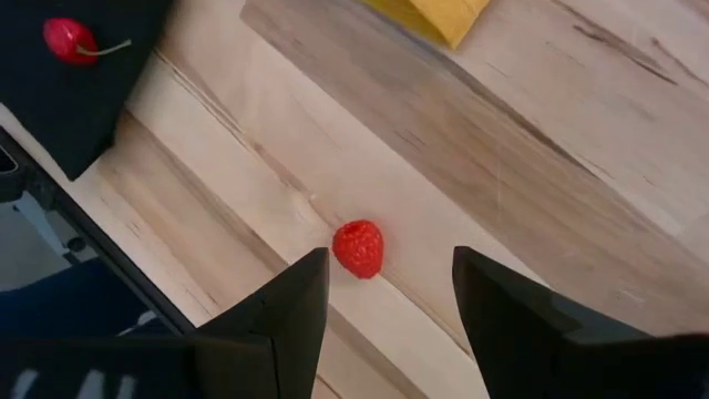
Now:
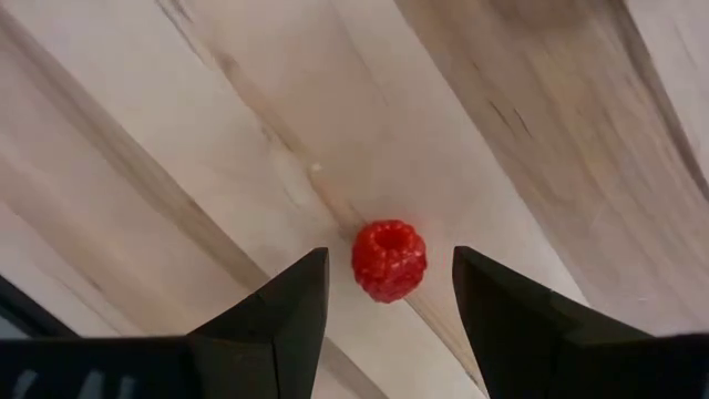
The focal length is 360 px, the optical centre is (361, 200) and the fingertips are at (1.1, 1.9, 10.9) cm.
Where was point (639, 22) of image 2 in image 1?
[461, 64]
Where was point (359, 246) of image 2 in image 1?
[336, 238]
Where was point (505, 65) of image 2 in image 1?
[397, 110]
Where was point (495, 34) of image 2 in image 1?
[385, 95]
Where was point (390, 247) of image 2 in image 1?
[352, 233]
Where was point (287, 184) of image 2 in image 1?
[300, 211]
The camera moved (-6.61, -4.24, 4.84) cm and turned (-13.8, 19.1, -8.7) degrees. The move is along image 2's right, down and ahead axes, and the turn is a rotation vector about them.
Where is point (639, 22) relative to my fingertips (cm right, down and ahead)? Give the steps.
In image 1: (461, 64)
Lens distortion: small
With the camera's turn undone = (461, 64) rotated by (13.8, -19.1, 8.7) degrees = (371, -28)
Disparity in x = 371 − 639 = -268 px
Pixels from centre = 371 − 361 = 10 px
Depth = (focal length × move right − pixels from centre × move ahead) / disparity = (360 × (-6.61) − 10 × 4.84) / (-268) = (-2379.6 − 48.4) / (-268) = -2428 / (-268) = 9.1 cm
Right of the camera = (x − centre x) × depth / focal length = (639 − 361) × 9.1 / 360 = 7.0 cm
Down from the camera = (y − centre y) × depth / focal length = (22 − 200) × 9.1 / 360 = -4.5 cm
Offset = (right, down, depth) − fingertips = (7.0, -4.5, 9.1) − (1.1, 1.9, 10.9) = (5.9, -6.4, -1.8) cm
Between the fingers? no
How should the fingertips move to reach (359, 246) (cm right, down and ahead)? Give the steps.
In image 1: (336, 238)
Lens distortion: small
With the camera's turn undone = (336, 238) rotated by (13.8, -19.1, 8.7) degrees = (208, 135)
Disparity in x = 208 − 359 = -151 px
Pixels from centre = 208 − 361 = -153 px
Depth = (focal length × move right − pixels from centre × move ahead) / disparity = (360 × (-6.61) − (-153) × 4.84) / (-151) = (-2379.6 − (-740.52)) / (-151) = -1639.08 / (-151) = 10.9 cm
Right of the camera = (x − centre x) × depth / focal length = (359 − 361) × 10.9 / 360 = -0.1 cm
Down from the camera = (y − centre y) × depth / focal length = (246 − 200) × 10.9 / 360 = 1.4 cm
Offset = (right, down, depth) − fingertips = (-0.1, 1.4, 10.9) − (1.1, 1.9, 10.9) = (-1.2, -0.5, 0.0) cm
Between the fingers? yes
